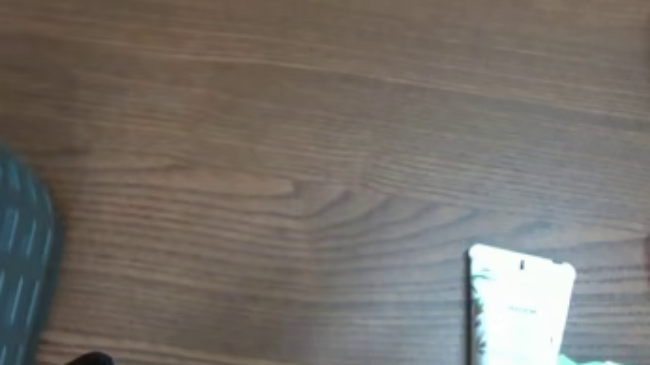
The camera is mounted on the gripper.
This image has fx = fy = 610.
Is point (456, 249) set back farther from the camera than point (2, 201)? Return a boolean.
True
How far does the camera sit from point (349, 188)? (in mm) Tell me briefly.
The distance from the camera to point (349, 188) is 443 mm.
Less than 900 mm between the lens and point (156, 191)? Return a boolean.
True
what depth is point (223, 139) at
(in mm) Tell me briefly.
In camera coordinates, point (223, 139) has a depth of 460 mm.
